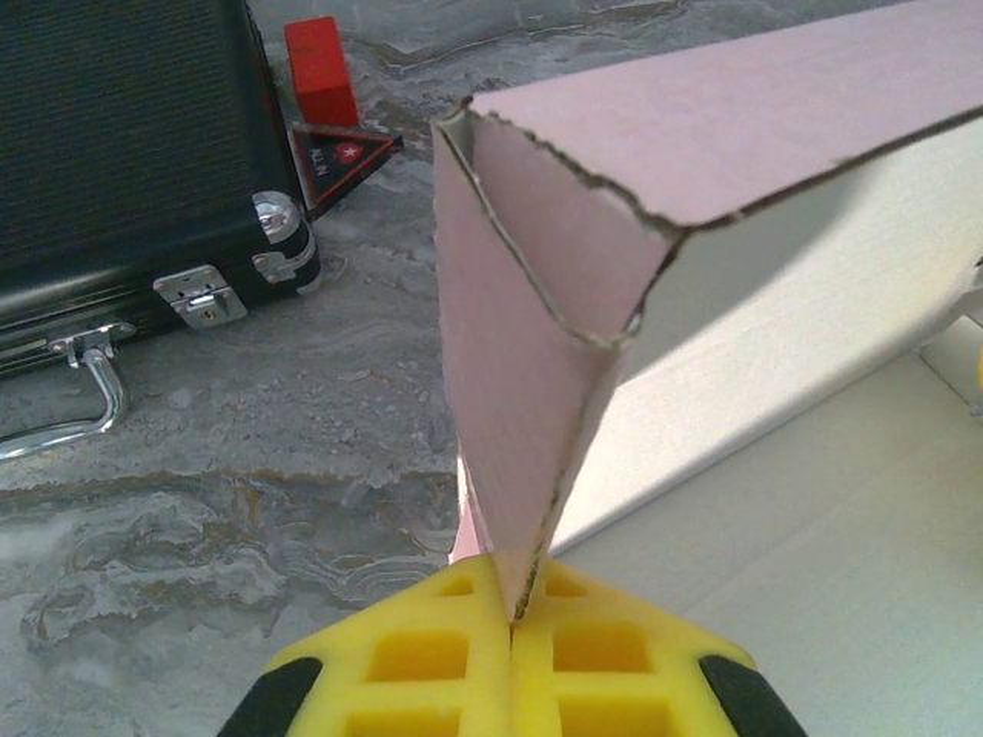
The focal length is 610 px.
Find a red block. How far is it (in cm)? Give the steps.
Location: (323, 85)
Edges: (294, 81), (346, 69)
Span in pixels = sqrt((346 - 294)^2 + (81 - 69)^2) = 53 px
Physical span: about 2.9 cm
Distance = focal length * physical span / span in pixels = 610 * 2.9 / 53 = 33.4 cm
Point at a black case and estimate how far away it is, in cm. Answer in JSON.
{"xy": [151, 211], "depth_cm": 24.6}
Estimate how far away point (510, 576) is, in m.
0.076
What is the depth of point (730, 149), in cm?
5.8
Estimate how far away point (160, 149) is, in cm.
25.9
